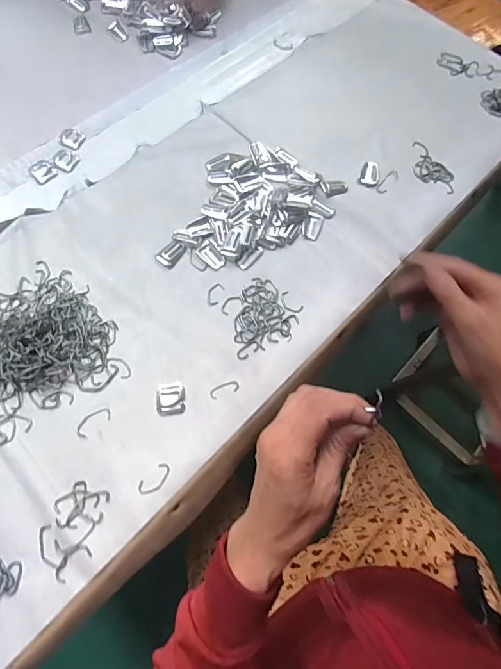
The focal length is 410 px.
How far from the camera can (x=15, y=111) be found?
59.2 centimetres

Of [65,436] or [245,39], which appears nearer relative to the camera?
[65,436]

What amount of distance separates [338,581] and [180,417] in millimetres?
243

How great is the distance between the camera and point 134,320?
50.2cm

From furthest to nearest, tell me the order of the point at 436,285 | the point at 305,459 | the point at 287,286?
the point at 287,286
the point at 436,285
the point at 305,459

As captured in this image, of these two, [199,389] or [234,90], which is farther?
[234,90]

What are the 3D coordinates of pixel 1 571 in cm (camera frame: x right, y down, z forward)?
(-24.4, 23.0, 41.6)

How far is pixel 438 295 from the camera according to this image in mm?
337

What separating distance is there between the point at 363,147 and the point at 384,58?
0.606ft

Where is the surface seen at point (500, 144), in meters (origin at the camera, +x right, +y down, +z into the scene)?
(0.380, -0.292, 0.612)

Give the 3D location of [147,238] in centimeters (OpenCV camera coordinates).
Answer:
(-14.0, -13.1, 53.5)

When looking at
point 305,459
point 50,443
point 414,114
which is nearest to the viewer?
point 305,459

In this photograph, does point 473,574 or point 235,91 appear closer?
point 473,574

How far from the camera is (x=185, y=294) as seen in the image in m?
0.517

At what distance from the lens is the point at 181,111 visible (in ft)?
1.973

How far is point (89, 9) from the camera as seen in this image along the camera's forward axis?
2.142ft

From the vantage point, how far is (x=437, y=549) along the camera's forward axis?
512mm

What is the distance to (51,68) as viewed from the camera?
621 mm

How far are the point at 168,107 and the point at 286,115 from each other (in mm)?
185

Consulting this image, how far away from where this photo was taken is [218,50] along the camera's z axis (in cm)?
64.3

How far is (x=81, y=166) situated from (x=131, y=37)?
10.57 inches

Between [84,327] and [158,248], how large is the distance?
13.7 cm

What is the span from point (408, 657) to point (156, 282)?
42.1 cm
